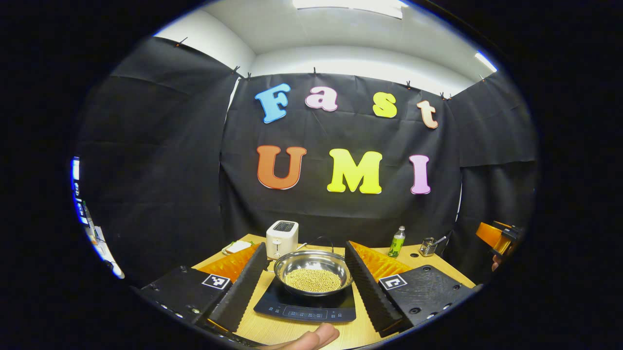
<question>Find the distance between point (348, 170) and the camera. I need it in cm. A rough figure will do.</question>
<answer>90</answer>
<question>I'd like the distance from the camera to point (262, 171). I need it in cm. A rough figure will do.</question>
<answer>93</answer>
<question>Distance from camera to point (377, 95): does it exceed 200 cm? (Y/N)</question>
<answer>N</answer>
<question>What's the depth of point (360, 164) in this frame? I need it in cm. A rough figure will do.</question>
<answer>89</answer>
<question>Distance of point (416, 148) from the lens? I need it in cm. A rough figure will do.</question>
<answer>83</answer>
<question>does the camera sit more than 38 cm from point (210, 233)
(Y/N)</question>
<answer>Y</answer>
